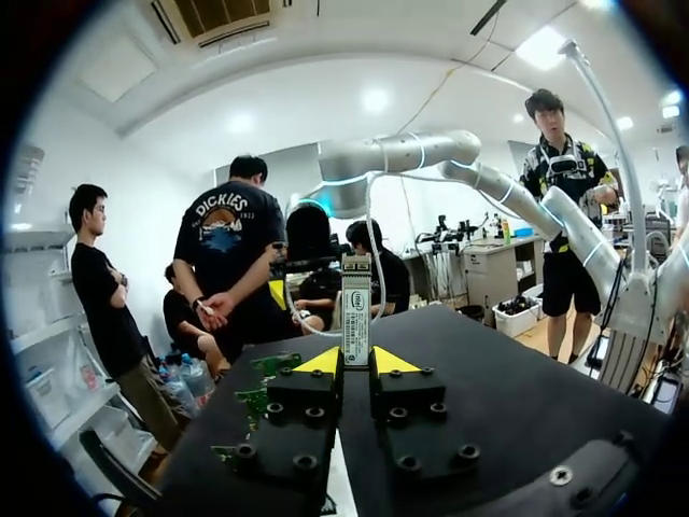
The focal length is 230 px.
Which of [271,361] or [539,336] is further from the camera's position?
[539,336]

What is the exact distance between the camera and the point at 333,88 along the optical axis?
1693mm

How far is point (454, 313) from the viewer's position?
61.2 centimetres

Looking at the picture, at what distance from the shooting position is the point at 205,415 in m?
0.302

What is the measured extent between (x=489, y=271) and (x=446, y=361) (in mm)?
1649

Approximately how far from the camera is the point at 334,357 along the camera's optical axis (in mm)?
98

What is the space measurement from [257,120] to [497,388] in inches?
107.12

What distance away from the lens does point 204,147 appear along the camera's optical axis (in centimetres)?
202.3

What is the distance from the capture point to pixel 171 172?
2.068 metres

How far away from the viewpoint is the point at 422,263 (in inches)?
108.20

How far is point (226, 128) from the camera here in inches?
73.19

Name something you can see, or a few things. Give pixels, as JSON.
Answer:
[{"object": "optical module", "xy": [355, 309]}]

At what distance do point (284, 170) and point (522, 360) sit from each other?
324.2 centimetres

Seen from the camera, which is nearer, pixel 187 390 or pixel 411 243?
pixel 187 390

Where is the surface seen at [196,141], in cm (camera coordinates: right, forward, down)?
(-182.9, 184.3, -140.1)

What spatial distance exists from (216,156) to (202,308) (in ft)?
8.938

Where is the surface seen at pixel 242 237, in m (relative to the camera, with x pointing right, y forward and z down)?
(-0.436, 0.797, -0.101)

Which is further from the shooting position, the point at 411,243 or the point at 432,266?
the point at 411,243
